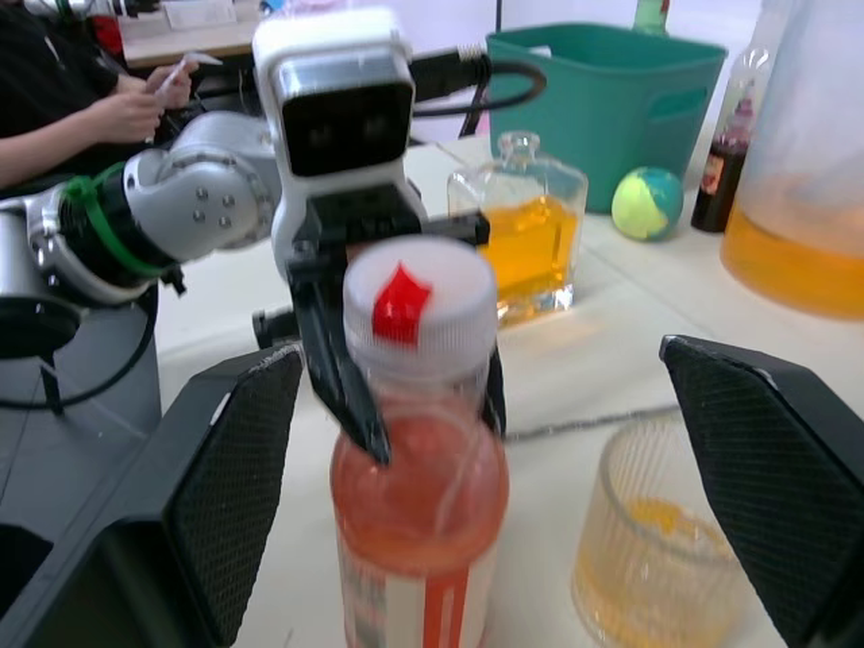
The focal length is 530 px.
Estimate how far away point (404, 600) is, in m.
0.16
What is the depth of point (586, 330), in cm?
41.5
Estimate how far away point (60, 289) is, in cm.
25.8
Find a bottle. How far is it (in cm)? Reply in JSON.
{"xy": [529, 195], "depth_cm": 36.9}
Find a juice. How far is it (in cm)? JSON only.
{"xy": [529, 250], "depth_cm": 38.7}
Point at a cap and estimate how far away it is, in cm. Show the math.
Location: (421, 293)
Edges: (344, 308), (496, 308)
Apparent span = 496 - 344 = 152 px
Actual span ≈ 3.3 cm
Depth = focal length * actual span / apparent span = 530 * 3.3 / 152 = 11.5 cm
